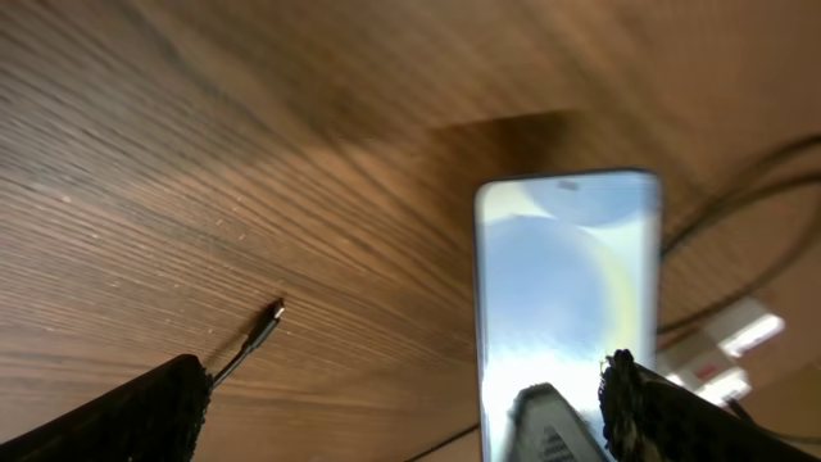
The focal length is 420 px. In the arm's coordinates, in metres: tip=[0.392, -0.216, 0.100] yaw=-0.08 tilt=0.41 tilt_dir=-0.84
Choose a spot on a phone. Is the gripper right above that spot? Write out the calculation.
Phone: at (568, 258)
Going straight down, the gripper lands at: (332, 145)
Error right in the picture ≈ 0.078 m
Error up in the picture ≈ -0.026 m
Picture right, in the arm's axes = (cos(yaw), sin(yaw)) = (cos(-0.08), sin(-0.08)) = (0.997, -0.080)
Picture up, in the arm's axes = (-sin(yaw), cos(yaw)) = (0.080, 0.997)
Move = error right · picture right + error up · picture up = 0.078 · (0.997, -0.080) + (-0.026) · (0.080, 0.997) = (0.076, -0.032) m
Goal = tip + move = (0.392, -0.216) + (0.076, -0.032) = (0.468, -0.248) m
Distance to move = √(0.076² + (-0.032)²) = 0.082 m
Lined up (within 0.02 m)? 0.082 ≥ 0.02, so no
